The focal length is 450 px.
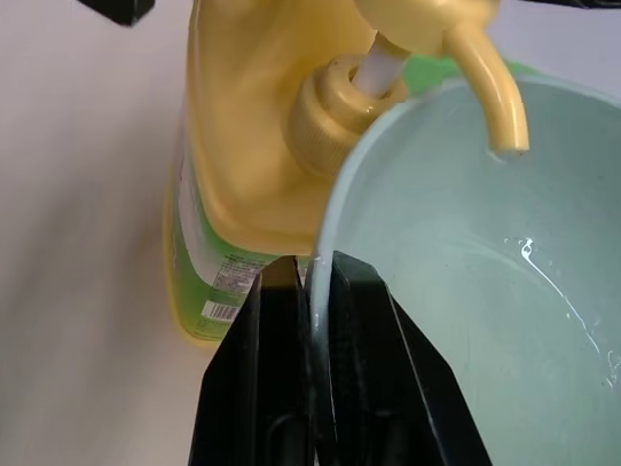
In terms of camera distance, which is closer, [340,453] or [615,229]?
[340,453]

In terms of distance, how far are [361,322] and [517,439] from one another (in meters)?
0.091

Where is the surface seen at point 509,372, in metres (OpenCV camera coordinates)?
(0.058, 0.041, 0.134)

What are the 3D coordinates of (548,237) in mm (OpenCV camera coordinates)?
(74, 1, 144)

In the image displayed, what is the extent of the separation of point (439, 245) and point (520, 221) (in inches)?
1.10

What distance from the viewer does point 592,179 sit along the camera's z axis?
13.3 centimetres

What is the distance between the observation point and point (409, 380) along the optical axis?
62mm

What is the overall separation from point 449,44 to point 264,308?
0.057 m

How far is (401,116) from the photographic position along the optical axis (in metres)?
0.094

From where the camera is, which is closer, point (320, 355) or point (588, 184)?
point (320, 355)

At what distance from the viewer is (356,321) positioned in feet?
0.225

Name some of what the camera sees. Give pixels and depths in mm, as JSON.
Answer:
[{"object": "bowl", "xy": [501, 255], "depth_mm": 144}]

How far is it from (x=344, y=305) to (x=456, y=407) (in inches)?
0.85

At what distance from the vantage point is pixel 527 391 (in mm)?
134

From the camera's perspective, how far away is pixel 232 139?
13.4 centimetres

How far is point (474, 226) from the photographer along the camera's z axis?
14.0 centimetres

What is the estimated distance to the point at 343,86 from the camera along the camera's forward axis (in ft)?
0.369
